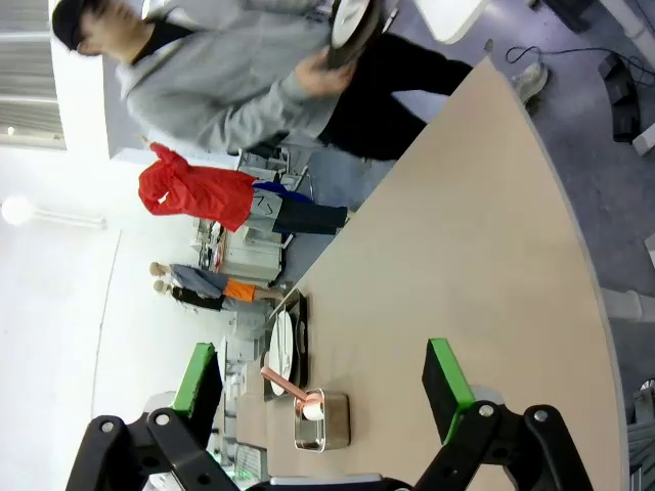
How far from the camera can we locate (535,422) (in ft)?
0.28

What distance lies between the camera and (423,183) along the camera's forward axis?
560 millimetres

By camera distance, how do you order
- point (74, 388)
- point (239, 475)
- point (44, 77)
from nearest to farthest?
point (239, 475), point (44, 77), point (74, 388)

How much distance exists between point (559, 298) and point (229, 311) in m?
5.70

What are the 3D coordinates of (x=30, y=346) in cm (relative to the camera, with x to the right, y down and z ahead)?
(-421.5, 131.6, 390.7)

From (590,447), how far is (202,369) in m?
0.32

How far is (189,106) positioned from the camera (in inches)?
32.97

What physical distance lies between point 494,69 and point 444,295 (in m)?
0.32

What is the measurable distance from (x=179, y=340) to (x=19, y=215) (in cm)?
306.3

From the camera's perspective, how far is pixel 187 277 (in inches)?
169.34

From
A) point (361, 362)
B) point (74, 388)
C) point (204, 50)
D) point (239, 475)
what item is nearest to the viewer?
point (361, 362)

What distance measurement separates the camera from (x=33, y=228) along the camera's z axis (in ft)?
15.06

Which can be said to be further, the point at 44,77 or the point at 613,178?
the point at 44,77

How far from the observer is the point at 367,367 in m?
0.63

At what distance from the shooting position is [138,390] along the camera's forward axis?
4.49m

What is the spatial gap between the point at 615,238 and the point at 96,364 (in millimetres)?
5607

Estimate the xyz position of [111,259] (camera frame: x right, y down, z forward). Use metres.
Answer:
(-3.384, 0.097, 5.093)

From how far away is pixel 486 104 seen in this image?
1.422ft

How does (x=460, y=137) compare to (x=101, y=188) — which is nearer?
(x=460, y=137)

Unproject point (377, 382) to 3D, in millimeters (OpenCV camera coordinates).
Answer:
(81, 217, 597)

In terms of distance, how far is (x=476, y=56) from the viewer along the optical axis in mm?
1632

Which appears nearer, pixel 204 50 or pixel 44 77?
pixel 204 50

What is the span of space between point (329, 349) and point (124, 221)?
579.5 cm
